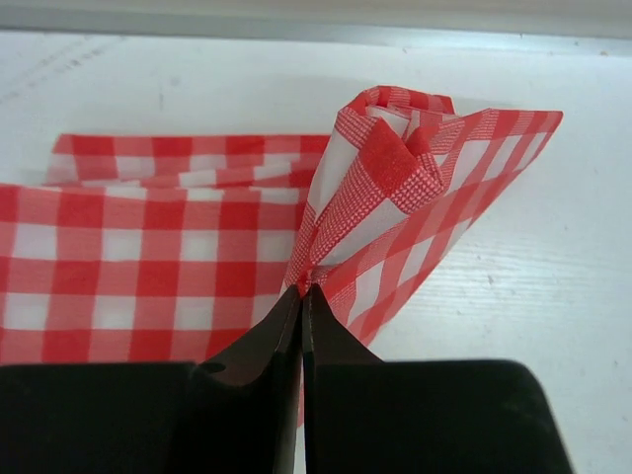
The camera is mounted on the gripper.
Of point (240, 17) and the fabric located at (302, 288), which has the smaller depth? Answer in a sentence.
Of point (240, 17) and the fabric located at (302, 288), the one in front from the camera's view is the fabric located at (302, 288).
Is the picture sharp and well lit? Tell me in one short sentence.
The scene is lit well enough to see clearly, but the image is a little soft and the gripper looks very dark.
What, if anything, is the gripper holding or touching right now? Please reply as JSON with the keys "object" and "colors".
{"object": "checkered cloth", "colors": ["red", "white"]}
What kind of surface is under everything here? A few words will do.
A plain, white, smooth surface
